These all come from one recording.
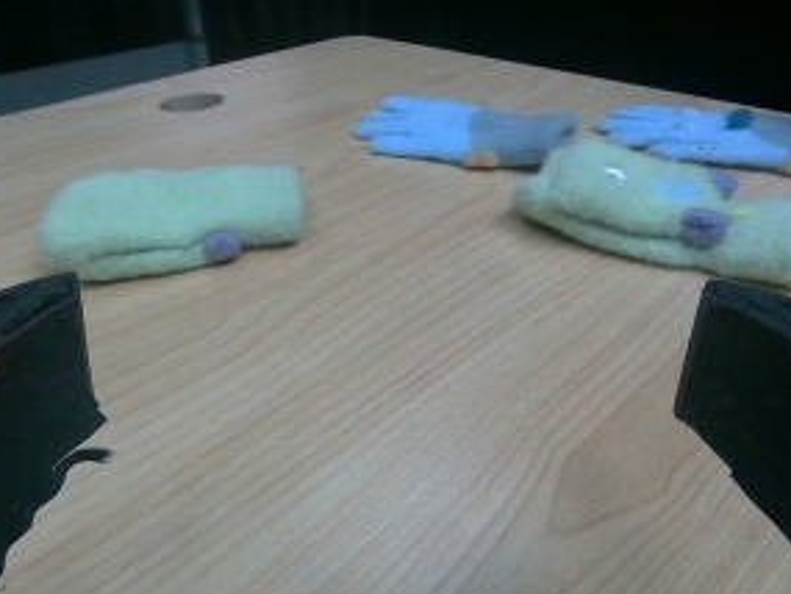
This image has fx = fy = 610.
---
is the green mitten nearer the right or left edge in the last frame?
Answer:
Left.
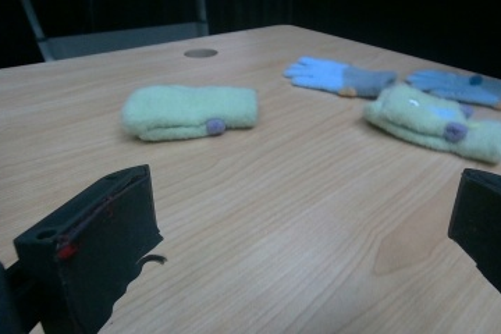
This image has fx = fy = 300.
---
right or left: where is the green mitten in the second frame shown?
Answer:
Left.
